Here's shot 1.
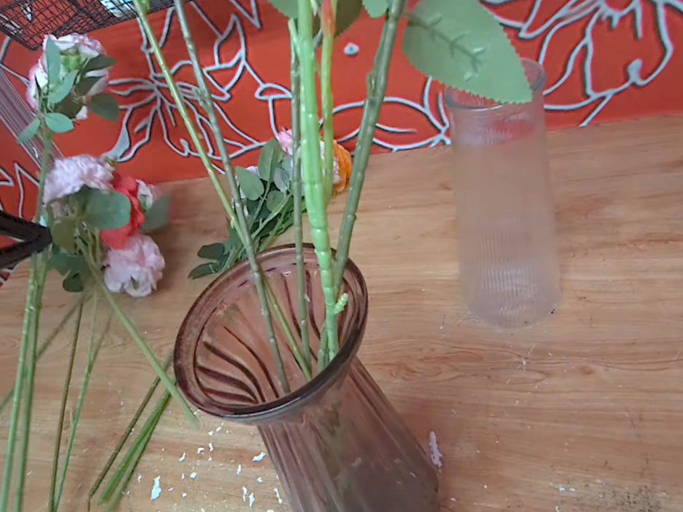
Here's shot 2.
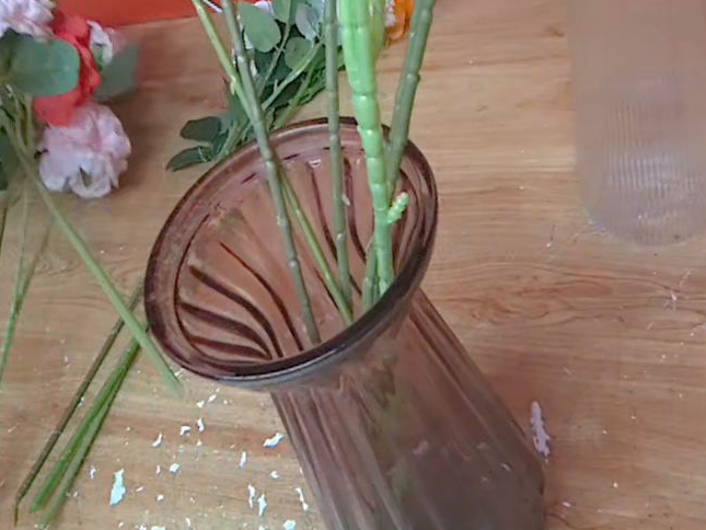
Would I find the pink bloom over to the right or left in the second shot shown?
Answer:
Left.
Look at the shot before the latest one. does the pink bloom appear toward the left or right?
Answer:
Left.
